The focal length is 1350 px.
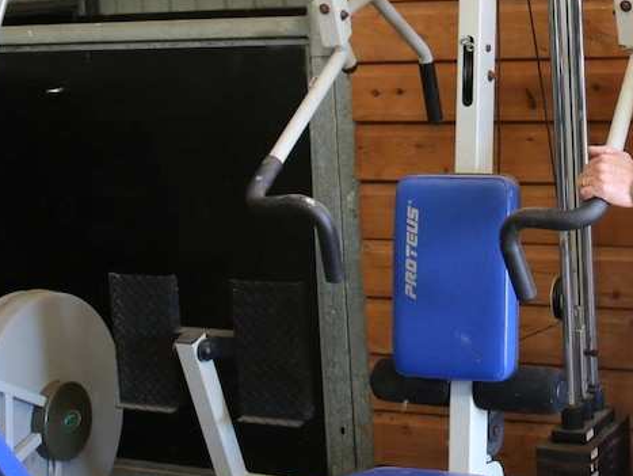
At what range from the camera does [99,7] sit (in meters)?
5.11

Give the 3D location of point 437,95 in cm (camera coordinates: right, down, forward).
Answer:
(28, -33, 311)

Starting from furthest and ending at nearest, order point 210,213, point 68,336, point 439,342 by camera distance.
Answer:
1. point 210,213
2. point 68,336
3. point 439,342

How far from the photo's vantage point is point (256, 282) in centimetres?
301

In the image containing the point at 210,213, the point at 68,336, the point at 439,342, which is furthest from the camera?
the point at 210,213

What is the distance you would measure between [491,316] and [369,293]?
0.97 meters

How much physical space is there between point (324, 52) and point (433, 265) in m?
1.02

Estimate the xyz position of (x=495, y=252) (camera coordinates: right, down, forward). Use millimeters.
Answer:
(368, 31, 2766)

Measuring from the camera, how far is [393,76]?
3567mm

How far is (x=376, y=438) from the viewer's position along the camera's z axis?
12.5 ft

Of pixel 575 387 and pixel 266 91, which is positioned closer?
pixel 575 387

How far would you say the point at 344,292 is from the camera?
3755mm

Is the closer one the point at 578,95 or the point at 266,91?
the point at 578,95

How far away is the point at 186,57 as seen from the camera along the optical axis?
3.90m

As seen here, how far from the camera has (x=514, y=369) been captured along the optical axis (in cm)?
283

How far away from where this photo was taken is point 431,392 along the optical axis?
2908mm

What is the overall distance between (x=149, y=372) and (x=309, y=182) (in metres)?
0.82

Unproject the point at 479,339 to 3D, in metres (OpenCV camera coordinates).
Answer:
(0.34, 0.21, 2.79)

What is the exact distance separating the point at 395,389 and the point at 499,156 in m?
0.81

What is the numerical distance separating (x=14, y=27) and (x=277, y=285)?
1585mm

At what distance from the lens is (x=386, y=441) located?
3.78 m

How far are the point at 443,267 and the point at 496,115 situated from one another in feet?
2.46
